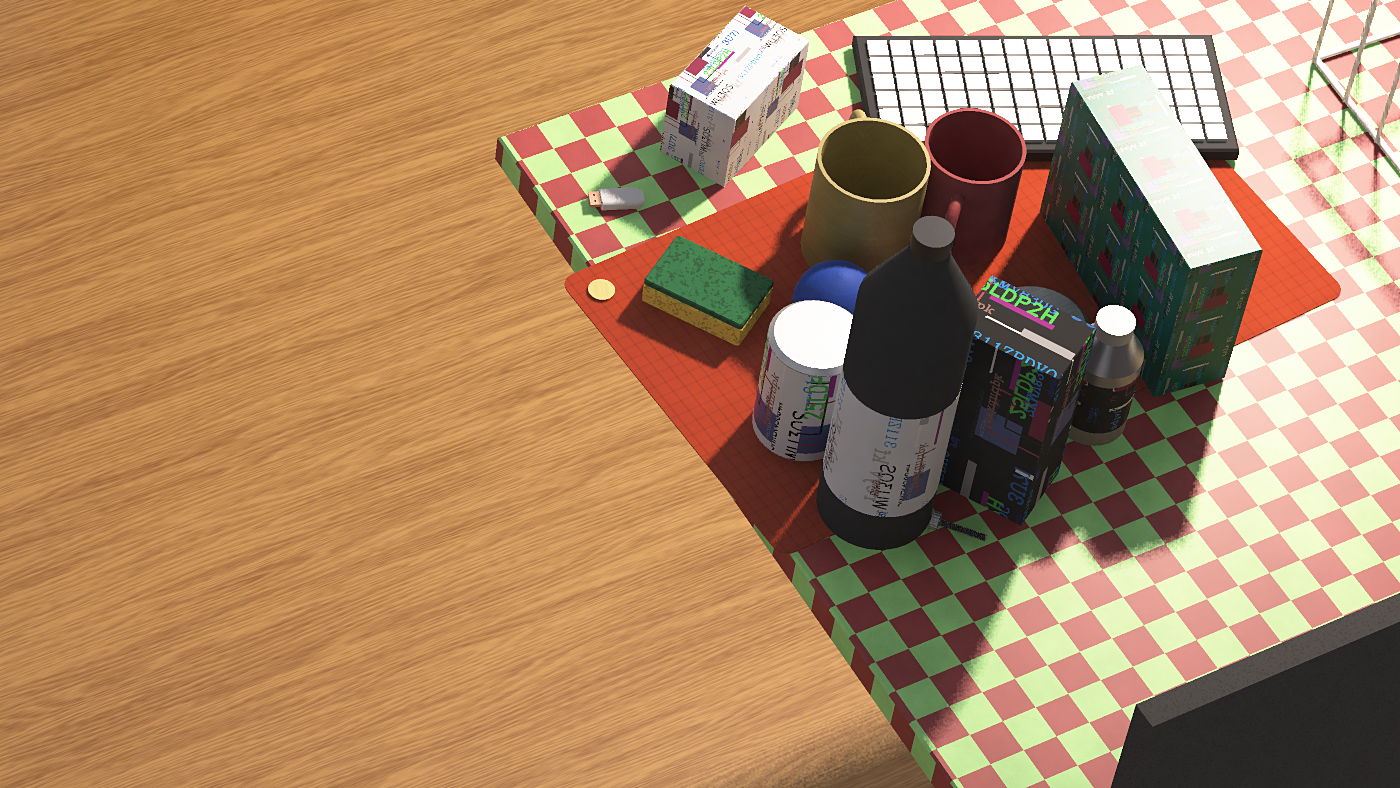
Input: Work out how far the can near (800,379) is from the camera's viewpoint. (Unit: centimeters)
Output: 355 cm or so.
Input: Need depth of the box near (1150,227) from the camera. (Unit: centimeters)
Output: Approximately 363 cm.
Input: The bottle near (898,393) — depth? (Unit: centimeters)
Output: It's about 344 cm away.
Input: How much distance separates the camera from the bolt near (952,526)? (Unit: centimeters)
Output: Somewhere near 359 cm.
